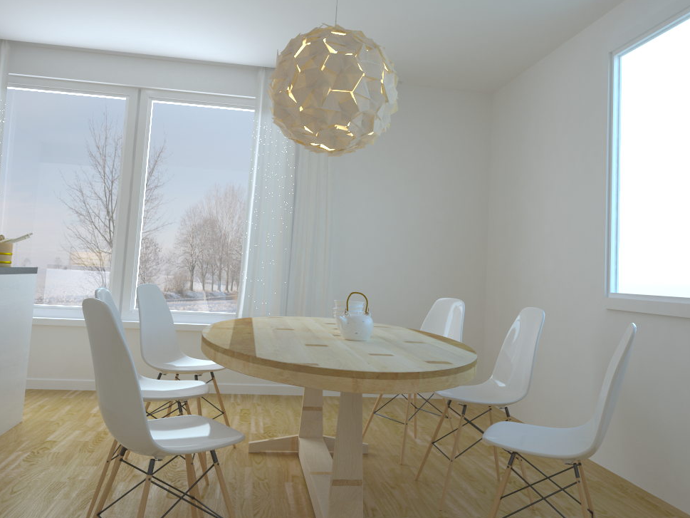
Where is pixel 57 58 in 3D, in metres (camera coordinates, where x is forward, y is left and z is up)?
(5.03, 2.33, 1.62)

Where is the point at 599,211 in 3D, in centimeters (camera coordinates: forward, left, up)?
(379, -154, 29)

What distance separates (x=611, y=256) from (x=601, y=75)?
1.14 metres

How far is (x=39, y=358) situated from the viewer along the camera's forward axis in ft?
16.4

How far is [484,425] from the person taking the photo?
15.0 ft

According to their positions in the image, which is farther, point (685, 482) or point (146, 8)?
point (146, 8)

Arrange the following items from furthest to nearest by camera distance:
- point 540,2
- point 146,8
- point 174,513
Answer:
1. point 146,8
2. point 540,2
3. point 174,513

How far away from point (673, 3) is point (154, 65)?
3861 mm

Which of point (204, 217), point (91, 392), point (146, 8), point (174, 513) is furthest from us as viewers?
point (204, 217)

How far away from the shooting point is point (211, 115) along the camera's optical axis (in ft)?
17.4

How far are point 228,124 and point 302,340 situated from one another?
313cm

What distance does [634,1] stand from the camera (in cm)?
350

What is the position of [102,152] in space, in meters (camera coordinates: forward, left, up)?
(5.17, 2.00, 0.88)

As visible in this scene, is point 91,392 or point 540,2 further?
point 91,392

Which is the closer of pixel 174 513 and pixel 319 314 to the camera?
pixel 174 513

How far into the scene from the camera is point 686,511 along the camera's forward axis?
2.99 metres

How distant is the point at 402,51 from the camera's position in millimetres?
4648

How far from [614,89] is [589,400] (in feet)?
6.09

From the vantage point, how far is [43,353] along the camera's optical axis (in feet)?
16.4

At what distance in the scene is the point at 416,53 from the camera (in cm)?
468

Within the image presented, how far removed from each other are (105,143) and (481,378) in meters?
3.75

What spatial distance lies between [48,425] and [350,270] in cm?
251

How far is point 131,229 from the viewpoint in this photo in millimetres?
5161
